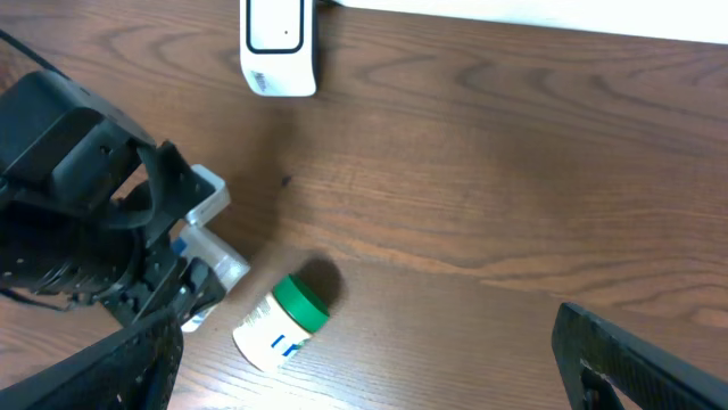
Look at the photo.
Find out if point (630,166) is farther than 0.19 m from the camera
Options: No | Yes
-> Yes
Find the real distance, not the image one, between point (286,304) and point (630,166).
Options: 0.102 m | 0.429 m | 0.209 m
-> 0.429 m
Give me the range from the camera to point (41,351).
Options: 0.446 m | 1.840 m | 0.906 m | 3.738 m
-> 0.446 m
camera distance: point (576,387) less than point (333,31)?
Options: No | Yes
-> Yes
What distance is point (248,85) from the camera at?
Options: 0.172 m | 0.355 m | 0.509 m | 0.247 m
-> 0.509 m
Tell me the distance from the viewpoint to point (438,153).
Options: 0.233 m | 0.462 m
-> 0.462 m
